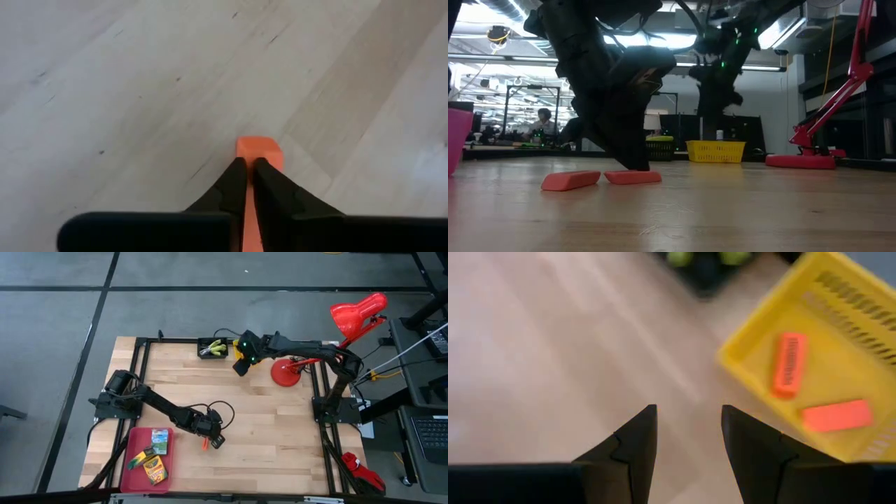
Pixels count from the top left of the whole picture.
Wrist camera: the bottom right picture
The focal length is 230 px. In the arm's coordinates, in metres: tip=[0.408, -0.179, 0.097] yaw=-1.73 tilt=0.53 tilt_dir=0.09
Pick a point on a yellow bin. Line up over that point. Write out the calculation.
Yellow bin: pixel (745, 357)
Spot straight below the gripper: (699, 412)
Error right in the image ≈ 0.044 m
Error up in the image ≈ 0.052 m
Image right, in the arm's axes = (cos(yaw), sin(yaw)) = (cos(-1.73), sin(-1.73)) = (-0.159, -0.987)
Image up, in the arm's axes = (-sin(yaw), cos(yaw)) = (0.987, -0.159)
Move = error right × image right + error up × image up = 0.044 × (-0.159, -0.987) + 0.052 × (0.987, -0.159) = (0.044, -0.052) m
Target = tip + move = (0.408, -0.179) + (0.044, -0.052) = (0.452, -0.231) m
Distance to move = √(0.044² + (-0.052)²) = 0.068 m
Lined up before the move (within 0.02 m)? 0.068 ≥ 0.02, so no
